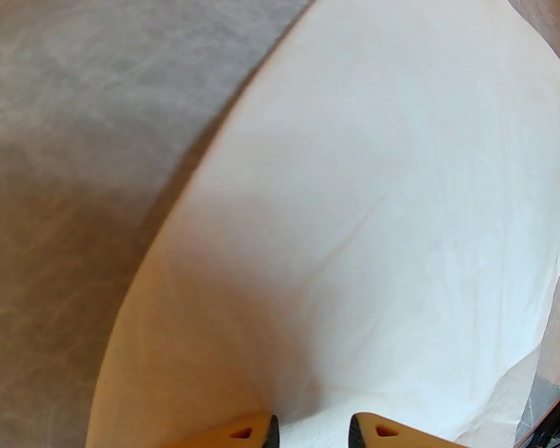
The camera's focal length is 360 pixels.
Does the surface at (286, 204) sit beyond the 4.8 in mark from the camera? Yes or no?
no

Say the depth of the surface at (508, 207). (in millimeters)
118 mm

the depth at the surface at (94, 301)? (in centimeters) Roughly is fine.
6 cm

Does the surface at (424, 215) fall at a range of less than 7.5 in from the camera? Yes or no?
yes

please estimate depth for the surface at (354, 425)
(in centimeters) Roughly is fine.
8 cm

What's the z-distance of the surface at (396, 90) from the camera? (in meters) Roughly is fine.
0.09 m

